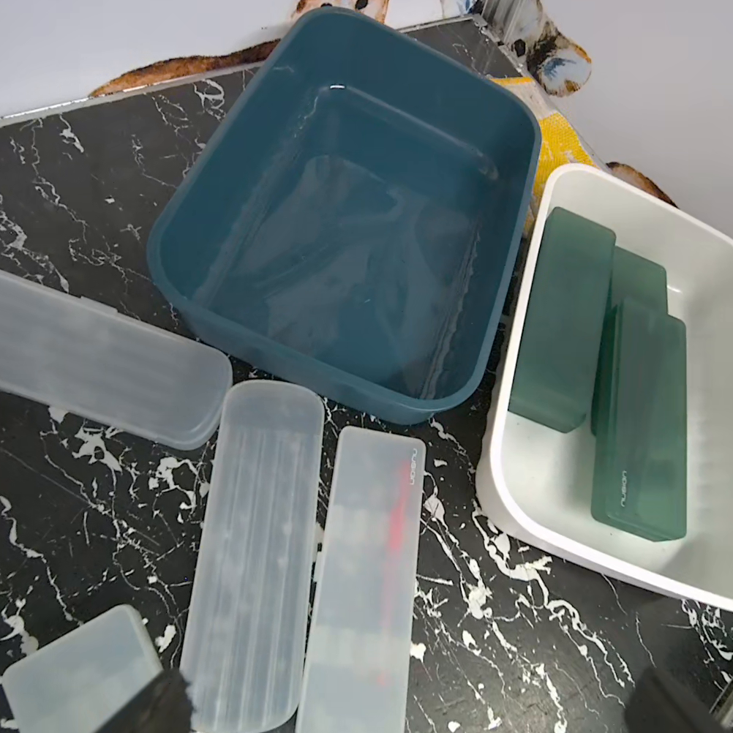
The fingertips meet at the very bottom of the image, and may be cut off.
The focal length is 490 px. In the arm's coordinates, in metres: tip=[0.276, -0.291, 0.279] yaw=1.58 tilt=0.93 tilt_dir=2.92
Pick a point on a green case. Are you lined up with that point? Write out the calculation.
Green case: pixel (559, 341)
Spot straight below the gripper: (303, 670)
Error right in the image ≈ 0.184 m
Error up in the image ≈ 0.229 m
Image right, in the arm's axes = (cos(yaw), sin(yaw)) = (cos(1.58), sin(1.58)) = (-0.009, 1.000)
Image up, in the arm's axes = (-sin(yaw), cos(yaw)) = (-1.000, -0.009)
Move = error right × image right + error up × image up = 0.184 × (-0.009, 1.000) + 0.229 × (-1.000, -0.009) = (-0.231, 0.182) m
New position = tip + move = (0.276, -0.291) + (-0.231, 0.182) = (0.045, -0.109) m
Length of the move = √((-0.231)² + 0.182²) = 0.294 m
Lined up (within 0.02 m)? 0.294 ≥ 0.02, so no
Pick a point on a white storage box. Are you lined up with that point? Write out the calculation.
White storage box: pixel (720, 567)
Spot straight below the gripper: (303, 670)
Error right in the image ≈ 0.329 m
Error up in the image ≈ 0.068 m
Image right, in the arm's axes = (cos(yaw), sin(yaw)) = (cos(1.58), sin(1.58)) = (-0.009, 1.000)
Image up, in the arm's axes = (-sin(yaw), cos(yaw)) = (-1.000, -0.009)
Move = error right × image right + error up × image up = 0.329 × (-0.009, 1.000) + 0.068 × (-1.000, -0.009) = (-0.071, 0.328) m
New position = tip + move = (0.276, -0.291) + (-0.071, 0.328) = (0.205, 0.037) m
Length of the move = √((-0.071)² + 0.328²) = 0.336 m
Lined up (within 0.02 m)? 0.336 ≥ 0.02, so no
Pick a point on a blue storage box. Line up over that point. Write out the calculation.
Blue storage box: pixel (340, 225)
Spot straight below the gripper: (303, 670)
Error right in the image ≈ 0.003 m
Error up in the image ≈ 0.349 m
Image right, in the arm's axes = (cos(yaw), sin(yaw)) = (cos(1.58), sin(1.58)) = (-0.009, 1.000)
Image up, in the arm's axes = (-sin(yaw), cos(yaw)) = (-1.000, -0.009)
Move = error right × image right + error up × image up = 0.003 × (-0.009, 1.000) + 0.349 × (-1.000, -0.009) = (-0.349, 0.000) m
New position = tip + move = (0.276, -0.291) + (-0.349, 0.000) = (-0.073, -0.291) m
Length of the move = √((-0.349)² + 0.000²) = 0.349 m
Already lined up (within 0.02 m)? 0.349 ≥ 0.02, so no
